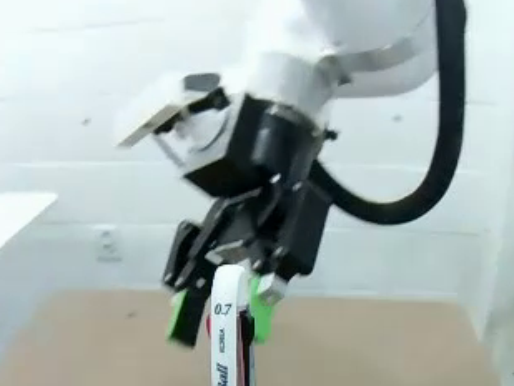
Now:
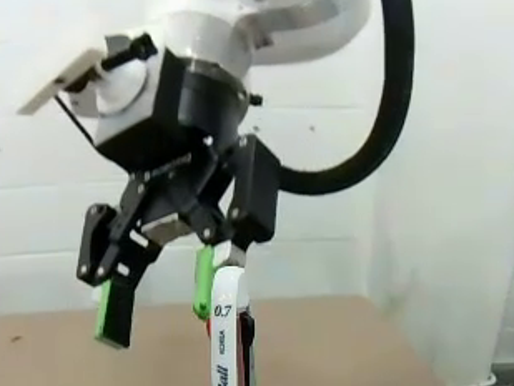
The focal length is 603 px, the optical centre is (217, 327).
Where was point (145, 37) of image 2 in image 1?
[220, 90]
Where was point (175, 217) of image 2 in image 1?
[240, 243]
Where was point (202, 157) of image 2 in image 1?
[267, 193]
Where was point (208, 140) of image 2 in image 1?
[275, 178]
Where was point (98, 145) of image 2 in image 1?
[185, 175]
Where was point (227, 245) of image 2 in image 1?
[271, 276]
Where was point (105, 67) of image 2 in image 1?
[191, 110]
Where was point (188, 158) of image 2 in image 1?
[257, 193]
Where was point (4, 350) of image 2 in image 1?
[116, 325]
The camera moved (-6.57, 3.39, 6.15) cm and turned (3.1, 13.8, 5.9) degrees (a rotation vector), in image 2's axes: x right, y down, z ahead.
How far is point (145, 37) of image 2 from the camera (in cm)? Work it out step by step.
In image 1: (220, 90)
Lens distortion: too large to triangulate
Estimated depth ≈ 32.5 cm
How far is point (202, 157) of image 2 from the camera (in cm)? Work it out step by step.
In image 1: (267, 193)
Lens distortion: too large to triangulate
Estimated depth ≈ 34.8 cm
